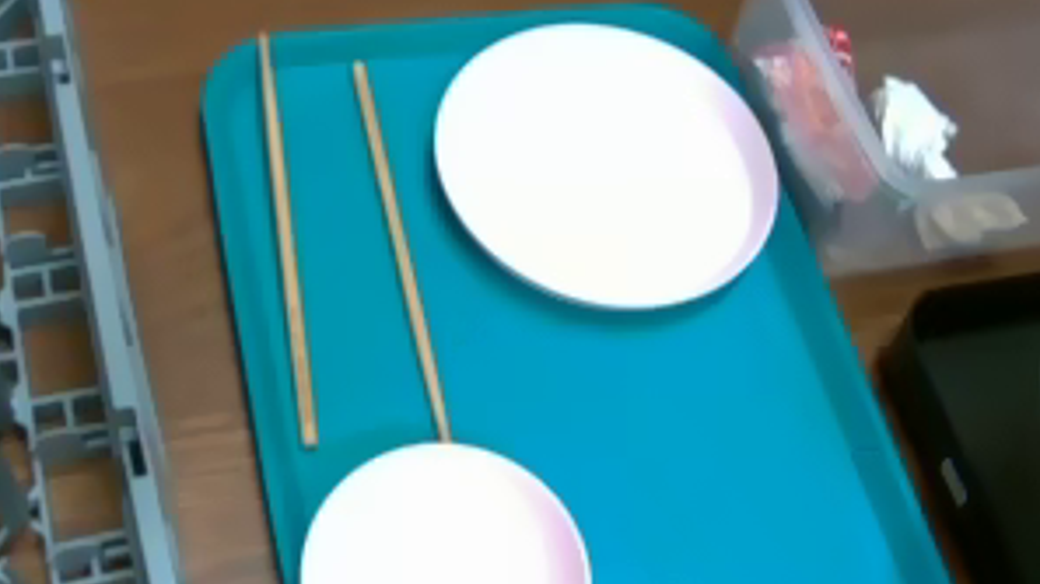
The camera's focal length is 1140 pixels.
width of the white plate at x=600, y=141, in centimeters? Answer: 18.6
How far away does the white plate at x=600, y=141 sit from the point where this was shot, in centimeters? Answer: 62.8
